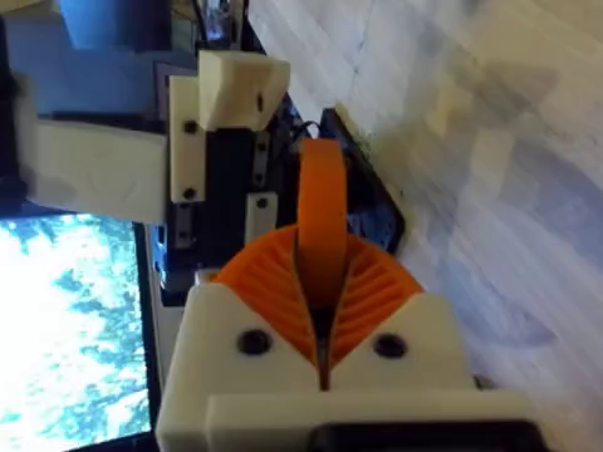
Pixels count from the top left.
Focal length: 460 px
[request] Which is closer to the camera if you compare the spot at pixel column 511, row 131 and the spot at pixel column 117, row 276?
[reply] The spot at pixel column 511, row 131.
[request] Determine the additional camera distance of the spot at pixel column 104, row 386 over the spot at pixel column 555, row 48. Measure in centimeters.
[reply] Roughly 315.7 centimeters.
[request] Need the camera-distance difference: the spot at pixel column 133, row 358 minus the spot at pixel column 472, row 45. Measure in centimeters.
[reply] Roughly 319.2 centimeters.
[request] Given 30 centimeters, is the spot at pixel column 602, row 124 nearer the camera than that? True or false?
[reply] True.
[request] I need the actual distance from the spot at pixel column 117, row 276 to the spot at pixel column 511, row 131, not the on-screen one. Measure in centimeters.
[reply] Roughly 350.8 centimeters.
